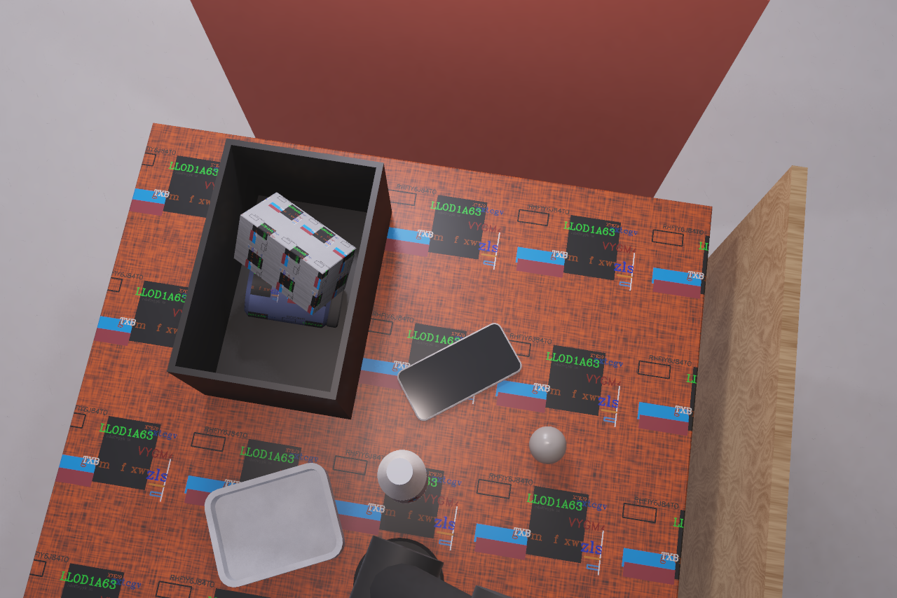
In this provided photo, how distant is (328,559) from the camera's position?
112.1 centimetres

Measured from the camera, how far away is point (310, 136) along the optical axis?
1.829 meters

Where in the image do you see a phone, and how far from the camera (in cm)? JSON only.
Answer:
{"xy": [459, 372], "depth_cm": 120.3}

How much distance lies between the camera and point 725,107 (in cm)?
218.5

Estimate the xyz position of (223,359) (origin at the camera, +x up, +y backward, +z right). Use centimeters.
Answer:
(-8.2, -121.2, -30.4)

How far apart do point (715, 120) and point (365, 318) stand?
4.396 feet

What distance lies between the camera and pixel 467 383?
1199 millimetres

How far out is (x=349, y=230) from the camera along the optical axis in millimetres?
1262

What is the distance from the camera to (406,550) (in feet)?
3.187

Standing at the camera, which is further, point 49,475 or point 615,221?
point 49,475

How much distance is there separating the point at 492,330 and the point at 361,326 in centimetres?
18.7

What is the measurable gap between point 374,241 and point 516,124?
59.3cm

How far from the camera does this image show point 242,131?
216.7 centimetres

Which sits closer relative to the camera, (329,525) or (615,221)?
(329,525)

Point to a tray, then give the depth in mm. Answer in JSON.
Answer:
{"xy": [274, 524], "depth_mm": 1155}

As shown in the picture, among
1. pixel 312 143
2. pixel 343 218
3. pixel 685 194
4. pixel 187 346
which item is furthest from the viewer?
pixel 685 194

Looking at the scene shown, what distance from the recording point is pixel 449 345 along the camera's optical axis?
3.981ft

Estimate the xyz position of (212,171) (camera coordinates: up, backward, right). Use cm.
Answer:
(18.3, -128.8, -34.0)

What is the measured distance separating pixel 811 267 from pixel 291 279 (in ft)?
4.680
